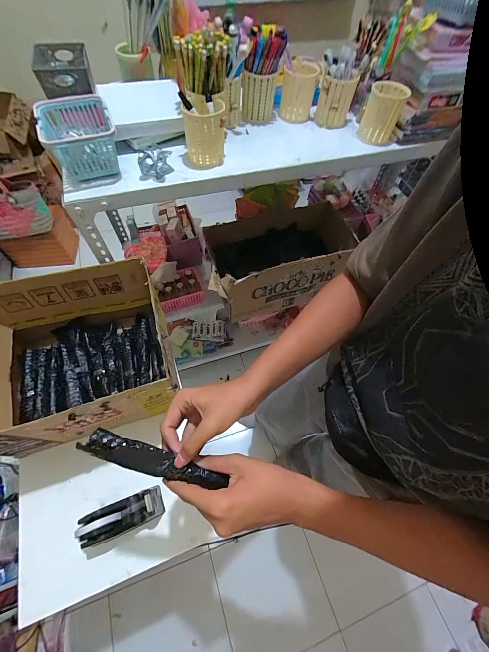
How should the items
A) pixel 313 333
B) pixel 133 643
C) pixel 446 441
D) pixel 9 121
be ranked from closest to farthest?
pixel 446 441 → pixel 313 333 → pixel 133 643 → pixel 9 121

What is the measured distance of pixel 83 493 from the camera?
620mm

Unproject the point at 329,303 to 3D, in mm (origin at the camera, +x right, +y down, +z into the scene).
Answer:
(131, -34, 430)

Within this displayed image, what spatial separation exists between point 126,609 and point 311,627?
70.7 cm

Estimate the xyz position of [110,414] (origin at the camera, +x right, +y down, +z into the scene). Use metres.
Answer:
(-0.280, 0.184, 0.582)

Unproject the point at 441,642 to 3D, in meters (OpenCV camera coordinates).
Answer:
(0.711, 1.142, 1.006)

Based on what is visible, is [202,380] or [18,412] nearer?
[18,412]

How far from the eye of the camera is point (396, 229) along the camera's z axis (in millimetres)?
348

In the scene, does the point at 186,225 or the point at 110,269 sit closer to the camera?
the point at 110,269

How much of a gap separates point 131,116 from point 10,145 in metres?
1.33

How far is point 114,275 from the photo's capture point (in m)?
0.66

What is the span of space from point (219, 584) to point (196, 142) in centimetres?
156.2

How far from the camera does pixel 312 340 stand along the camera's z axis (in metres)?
0.41

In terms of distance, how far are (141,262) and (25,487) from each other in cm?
57.4

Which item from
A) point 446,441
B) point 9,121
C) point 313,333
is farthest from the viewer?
point 9,121

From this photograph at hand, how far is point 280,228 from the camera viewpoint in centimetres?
100.0

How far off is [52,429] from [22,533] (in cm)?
25.5

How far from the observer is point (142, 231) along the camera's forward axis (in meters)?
1.04

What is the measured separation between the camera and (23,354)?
2.404ft

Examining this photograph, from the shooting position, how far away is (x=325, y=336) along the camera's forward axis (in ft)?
1.37

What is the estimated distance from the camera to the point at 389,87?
65.8 cm

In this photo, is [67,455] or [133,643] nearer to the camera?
[67,455]

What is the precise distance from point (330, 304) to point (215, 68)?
1.687 ft
